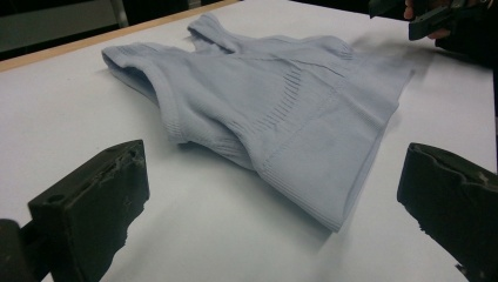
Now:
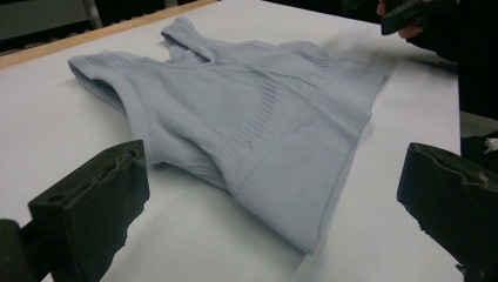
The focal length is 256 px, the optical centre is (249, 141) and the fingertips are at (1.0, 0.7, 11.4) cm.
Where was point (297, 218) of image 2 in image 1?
[323, 196]
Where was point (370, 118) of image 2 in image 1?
[397, 108]
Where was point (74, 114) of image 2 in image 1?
[106, 99]
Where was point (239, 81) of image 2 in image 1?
[263, 69]
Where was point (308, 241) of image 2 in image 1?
[334, 218]
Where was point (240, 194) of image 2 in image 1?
[265, 171]
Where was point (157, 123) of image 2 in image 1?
[186, 104]
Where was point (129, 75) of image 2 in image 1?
[159, 62]
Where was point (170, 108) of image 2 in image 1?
[198, 91]
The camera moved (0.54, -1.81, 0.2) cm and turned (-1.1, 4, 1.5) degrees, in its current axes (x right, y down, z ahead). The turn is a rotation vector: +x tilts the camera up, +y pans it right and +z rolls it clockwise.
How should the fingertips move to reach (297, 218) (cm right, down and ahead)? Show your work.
Match in image 1: (323, 196)
Lens distortion: small
Corrected for the turn = (323, 196) rotated by (1.1, -4, -1.5) degrees = (305, 188)
Shift in y = 188 - 218 = -30 px
Pixels from centre = 188 - 141 = 47 px
Depth = (focal length * move down - pixels from centre * move ahead) / shift = (256 * (-1.81) - 47 * 0.2) / (-30) = (-463.36 - 9.4) / (-30) = -472.76 / (-30) = 15.8 cm
Right of the camera = (x - centre x) * depth / focal length = (297 - 249) * 15.8 / 256 = 3.0 cm
Down from the camera = (y - centre y) * depth / focal length = (218 - 141) * 15.8 / 256 = 4.8 cm
From the fingertips = (right, down, depth) - fingertips = (3.0, 4.8, 15.8) - (1.0, 0.7, 11.4) = (2.0, 4.1, 4.4) cm
Would the fingertips close on that exact spot? no
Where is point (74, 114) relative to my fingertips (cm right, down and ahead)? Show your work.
Match in image 1: (106, 99)
Lens distortion: small
Corrected for the turn = (106, 99) rotated by (1.1, -4, -1.5) degrees = (80, 96)
Shift in y = 96 - 114 = -18 px
Pixels from centre = 96 - 141 = -45 px
Depth = (focal length * move down - pixels from centre * move ahead) / shift = (256 * (-1.81) - (-45) * 0.2) / (-18) = (-463.36 - (-9)) / (-18) = -454.36 / (-18) = 25.2 cm
Right of the camera: about -17.4 cm
Down from the camera: about -2.7 cm
From the fingertips = (right, down, depth) - fingertips = (-17.4, -2.7, 25.2) - (1.0, 0.7, 11.4) = (-18.4, -3.4, 13.8) cm
Would the fingertips close on that exact spot? no
